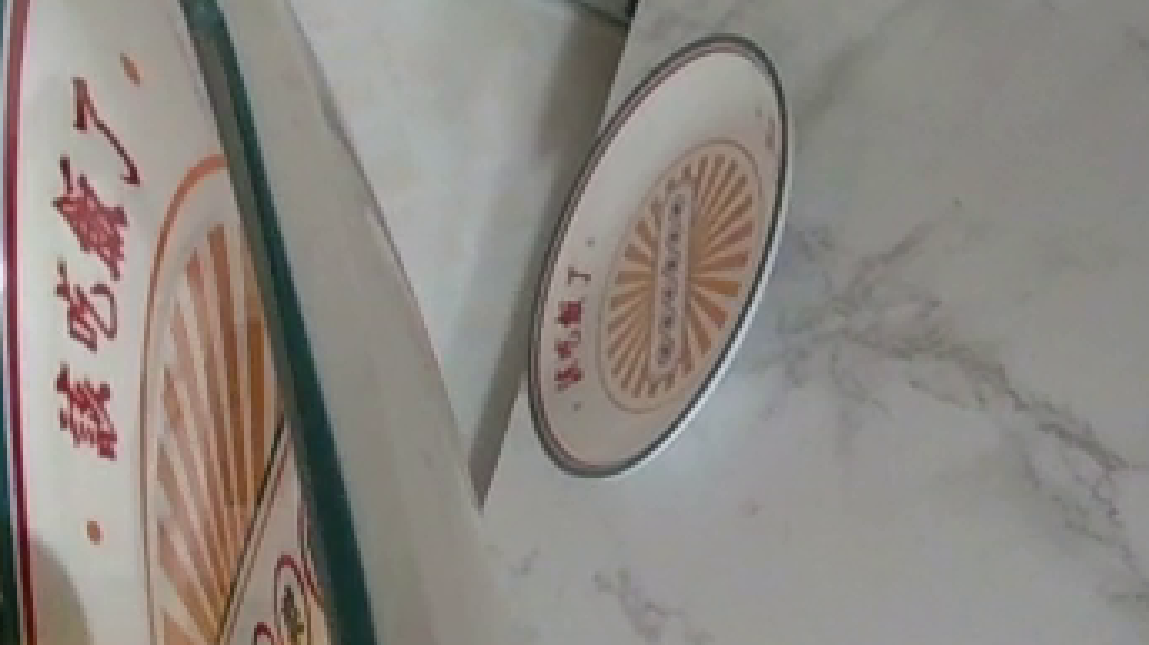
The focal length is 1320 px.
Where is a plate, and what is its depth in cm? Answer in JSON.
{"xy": [669, 228], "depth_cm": 60.5}
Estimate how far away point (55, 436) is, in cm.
20.1
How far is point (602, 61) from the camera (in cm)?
79.6
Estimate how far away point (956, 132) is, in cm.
44.4
